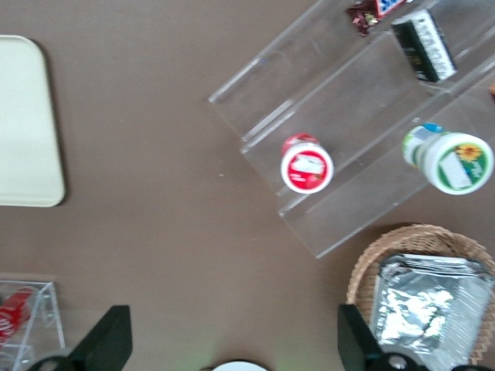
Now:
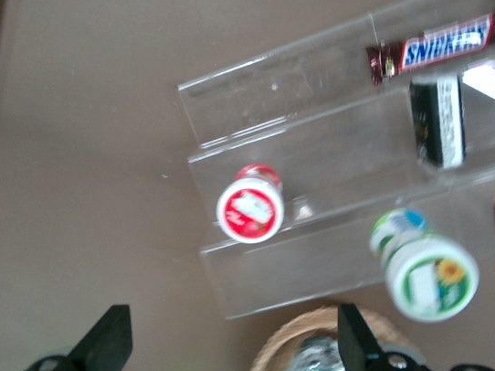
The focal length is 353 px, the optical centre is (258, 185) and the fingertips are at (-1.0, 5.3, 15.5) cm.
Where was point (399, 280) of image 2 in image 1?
[434, 172]
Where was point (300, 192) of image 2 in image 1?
[336, 144]
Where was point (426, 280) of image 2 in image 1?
[454, 164]
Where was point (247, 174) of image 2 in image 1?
[291, 144]
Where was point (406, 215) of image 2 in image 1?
[424, 126]
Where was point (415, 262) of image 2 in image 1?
[441, 154]
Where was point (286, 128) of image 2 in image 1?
[307, 98]
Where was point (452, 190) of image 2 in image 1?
[454, 95]
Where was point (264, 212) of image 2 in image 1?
[318, 164]
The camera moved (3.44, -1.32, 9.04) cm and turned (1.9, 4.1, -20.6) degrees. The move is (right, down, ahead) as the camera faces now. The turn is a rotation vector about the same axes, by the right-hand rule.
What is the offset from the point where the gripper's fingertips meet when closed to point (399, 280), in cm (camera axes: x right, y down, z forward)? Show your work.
Match in image 1: (434, 172)
Lens distortion: small
With the camera's turn undone = (434, 172) rotated by (-1.9, -4.1, 20.6) degrees = (396, 240)
Disparity in y = 240 − 280 = -40 px
Pixels from centre = 240 − 185 = 55 px
Depth = (focal length × move down − pixels from centre × move ahead) ÷ disparity = (353 × (-1.32) − 55 × 9.04) ÷ (-40) = (-465.96 − 497.2) ÷ (-40) = -963.16 ÷ (-40) = 24.1 cm
Right of the camera = (x − centre x) × depth ÷ focal length = (399 − 258) × 24.1 ÷ 353 = 9.6 cm
Down from the camera = (y − centre y) × depth ÷ focal length = (280 − 185) × 24.1 ÷ 353 = 6.5 cm
Offset = (right, down, depth) − fingertips = (9.6, 6.5, 24.1) − (-1.0, 5.3, 15.5) = (10.6, 1.2, 8.6) cm
If I closed now, would that point be between the fingertips? no
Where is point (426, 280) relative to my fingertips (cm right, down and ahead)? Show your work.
Match in image 1: (454, 164)
Lens distortion: small
With the camera's turn undone = (454, 164) rotated by (-1.9, -4.1, 20.6) degrees = (416, 240)
Disparity in y = 240 − 280 = -40 px
Pixels from centre = 240 − 185 = 55 px
Depth = (focal length × move down − pixels from centre × move ahead) ÷ disparity = (353 × (-1.32) − 55 × 9.04) ÷ (-40) = (-465.96 − 497.2) ÷ (-40) = -963.16 ÷ (-40) = 24.1 cm
Right of the camera = (x − centre x) × depth ÷ focal length = (426 − 258) × 24.1 ÷ 353 = 11.5 cm
Down from the camera = (y − centre y) × depth ÷ focal length = (280 − 185) × 24.1 ÷ 353 = 6.5 cm
Offset = (right, down, depth) − fingertips = (11.5, 6.5, 24.1) − (-1.0, 5.3, 15.5) = (12.5, 1.2, 8.6) cm
If I closed now, would that point be between the fingertips? no
